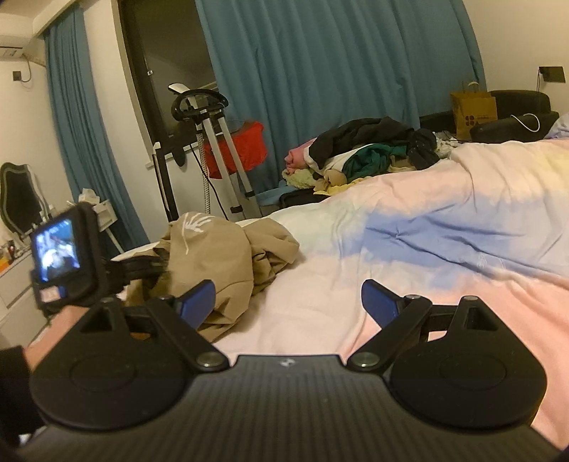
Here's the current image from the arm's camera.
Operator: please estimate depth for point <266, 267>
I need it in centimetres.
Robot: 34.7 centimetres
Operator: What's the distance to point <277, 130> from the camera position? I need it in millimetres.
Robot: 1455 millimetres
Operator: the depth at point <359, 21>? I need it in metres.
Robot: 1.175 metres
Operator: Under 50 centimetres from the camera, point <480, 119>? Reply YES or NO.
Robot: NO
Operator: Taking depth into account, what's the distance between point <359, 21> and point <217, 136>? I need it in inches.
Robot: 41.8 inches
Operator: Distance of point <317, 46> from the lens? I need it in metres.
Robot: 1.264 metres
